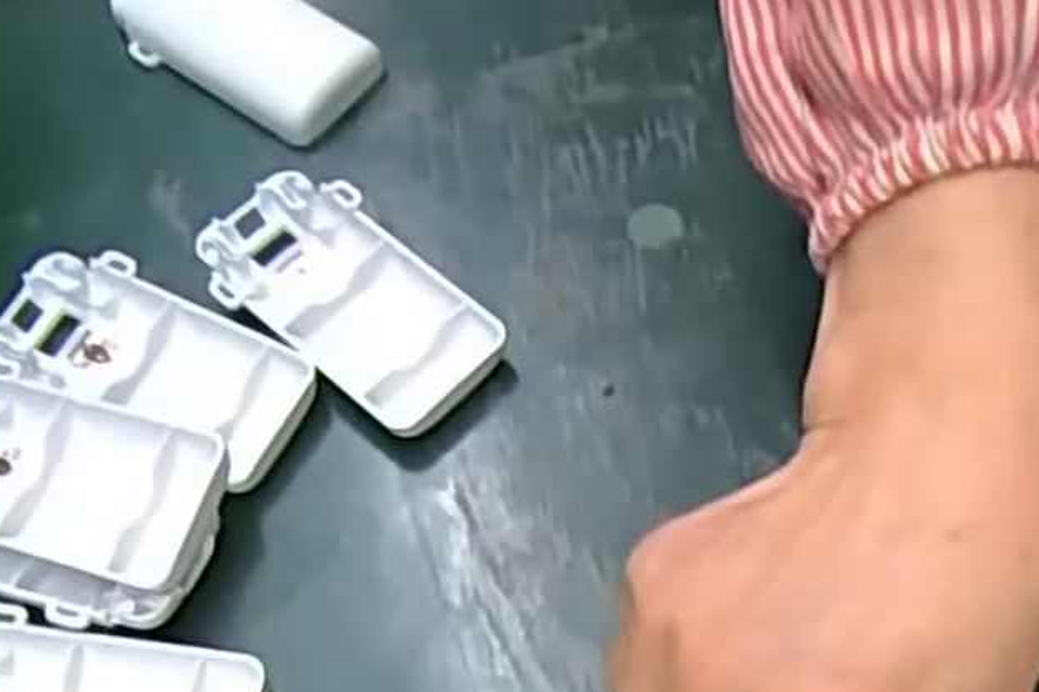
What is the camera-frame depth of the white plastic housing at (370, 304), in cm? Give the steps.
Opposite edges: (242, 204), (459, 405)
Physical span parallel to the image plane ~ 8.8 cm
Apparent span = sqrt((459 - 242)**2 + (405 - 204)**2) = 296 px
Focal length ~ 1260 px
Depth = focal length * physical span / apparent span = 1260 * 8.8 / 296 = 37.5 cm
